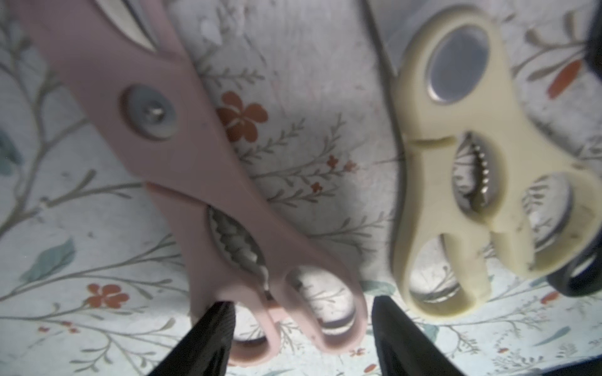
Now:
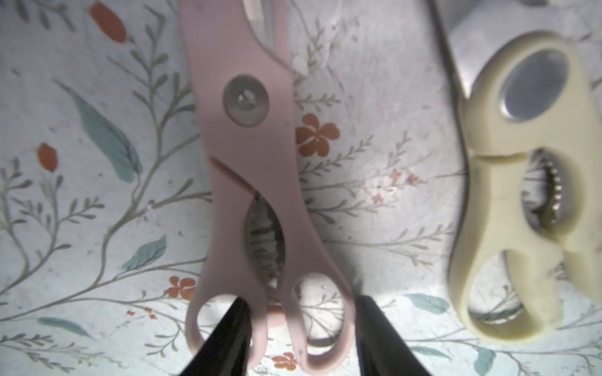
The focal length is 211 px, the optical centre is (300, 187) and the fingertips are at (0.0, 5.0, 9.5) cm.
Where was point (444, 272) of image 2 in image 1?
[388, 258]
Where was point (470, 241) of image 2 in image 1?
[408, 227]
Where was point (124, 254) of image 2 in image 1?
[20, 263]
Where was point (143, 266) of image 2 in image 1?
[49, 275]
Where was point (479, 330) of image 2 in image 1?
[421, 309]
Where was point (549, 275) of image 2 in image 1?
[478, 255]
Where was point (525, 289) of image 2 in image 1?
[459, 269]
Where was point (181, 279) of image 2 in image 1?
[102, 286]
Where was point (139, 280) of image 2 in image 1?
[48, 292]
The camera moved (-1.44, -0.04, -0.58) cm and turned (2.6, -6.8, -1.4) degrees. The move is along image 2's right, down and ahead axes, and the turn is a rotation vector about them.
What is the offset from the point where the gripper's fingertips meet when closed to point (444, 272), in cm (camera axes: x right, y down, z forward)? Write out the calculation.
Match in image 1: (388, 258)
Lens distortion: small
Corrected for the turn = (388, 258) rotated by (-2.6, 6.8, 1.4) degrees = (419, 276)
Shift in x = 419 - 444 = -25 px
Pixels from centre = 419 - 300 = 119 px
Depth = (focal length * move right - pixels from centre * move ahead) / shift = (211 * (-1.44) - 119 * (-0.58)) / (-25) = (-303.84 - (-69.02)) / (-25) = -234.82 / (-25) = 9.4 cm
Right of the camera ≈ 6.4 cm
Down from the camera ≈ 3.6 cm
From the fingertips = (right, down, depth) - fingertips = (6.4, 3.6, 9.4) - (0.0, 5.0, 9.5) = (6.4, -1.4, -0.1) cm
Between the fingers? no
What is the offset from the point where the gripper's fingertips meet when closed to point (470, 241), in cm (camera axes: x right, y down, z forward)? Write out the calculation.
Match in image 1: (408, 227)
Lens distortion: small
Corrected for the turn = (408, 227) rotated by (-2.6, 6.8, 1.4) degrees = (442, 244)
Shift in x = 442 - 470 = -28 px
Pixels from centre = 442 - 300 = 142 px
Depth = (focal length * move right - pixels from centre * move ahead) / shift = (211 * (-1.44) - 142 * (-0.58)) / (-28) = (-303.84 - (-82.36)) / (-28) = -221.48 / (-28) = 7.9 cm
Right of the camera = (x - centre x) * depth / focal length = (470 - 300) * 7.9 / 211 = 6.4 cm
Down from the camera = (y - centre y) * depth / focal length = (241 - 187) * 7.9 / 211 = 2.0 cm
From the fingertips = (right, down, depth) - fingertips = (6.4, 2.0, 7.9) - (0.0, 5.0, 9.5) = (6.4, -3.0, -1.6) cm
Between the fingers? no
